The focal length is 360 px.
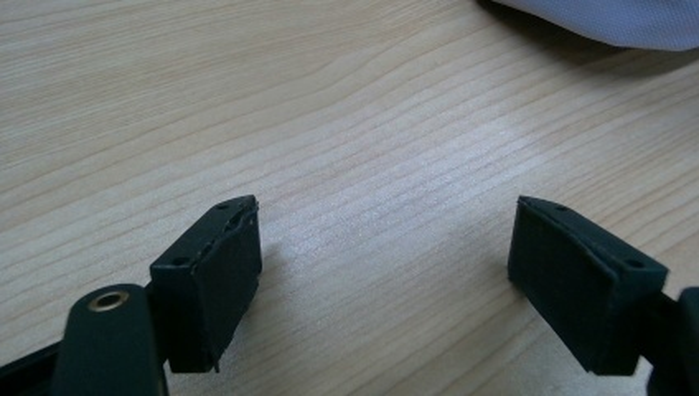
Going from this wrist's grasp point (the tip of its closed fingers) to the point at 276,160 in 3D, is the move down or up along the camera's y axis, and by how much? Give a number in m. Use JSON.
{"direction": "up", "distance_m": 0.020}

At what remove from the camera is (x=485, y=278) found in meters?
0.10

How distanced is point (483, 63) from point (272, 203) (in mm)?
103

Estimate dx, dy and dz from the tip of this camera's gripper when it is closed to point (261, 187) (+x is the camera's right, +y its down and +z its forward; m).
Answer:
(-0.039, -0.011, 0.004)

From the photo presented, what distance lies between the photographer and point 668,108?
0.14 meters

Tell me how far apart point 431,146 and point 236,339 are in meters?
0.09

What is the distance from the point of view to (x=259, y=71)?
0.474 ft

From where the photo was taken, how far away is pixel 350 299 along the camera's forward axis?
100mm

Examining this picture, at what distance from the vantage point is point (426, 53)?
0.15 metres

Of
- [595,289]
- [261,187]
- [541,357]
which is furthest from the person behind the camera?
[261,187]

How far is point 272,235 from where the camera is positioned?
0.11m

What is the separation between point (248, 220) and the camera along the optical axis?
0.275ft

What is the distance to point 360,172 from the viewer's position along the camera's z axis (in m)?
0.12

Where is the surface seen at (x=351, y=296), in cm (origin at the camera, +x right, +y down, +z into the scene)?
(0.1, 2.8, 10.1)

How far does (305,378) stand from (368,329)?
2.0 cm

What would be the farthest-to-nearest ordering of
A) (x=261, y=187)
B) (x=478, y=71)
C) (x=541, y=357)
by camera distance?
(x=478, y=71)
(x=261, y=187)
(x=541, y=357)

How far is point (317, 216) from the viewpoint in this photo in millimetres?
113

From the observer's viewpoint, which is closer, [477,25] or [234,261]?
[234,261]

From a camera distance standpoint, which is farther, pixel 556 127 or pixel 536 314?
pixel 556 127

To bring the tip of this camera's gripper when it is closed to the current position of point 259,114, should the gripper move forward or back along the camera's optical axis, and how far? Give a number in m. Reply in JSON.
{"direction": "forward", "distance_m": 0.020}

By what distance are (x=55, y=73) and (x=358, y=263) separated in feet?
0.48

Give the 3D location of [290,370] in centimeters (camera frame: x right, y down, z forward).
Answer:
(-1.5, 4.4, 9.1)

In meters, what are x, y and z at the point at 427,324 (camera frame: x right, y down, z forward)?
(0.021, 0.034, 0.097)

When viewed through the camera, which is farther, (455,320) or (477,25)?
(477,25)

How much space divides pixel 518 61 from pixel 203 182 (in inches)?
5.21

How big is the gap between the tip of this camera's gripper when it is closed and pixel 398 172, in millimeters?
19

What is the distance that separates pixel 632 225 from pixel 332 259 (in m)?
0.10
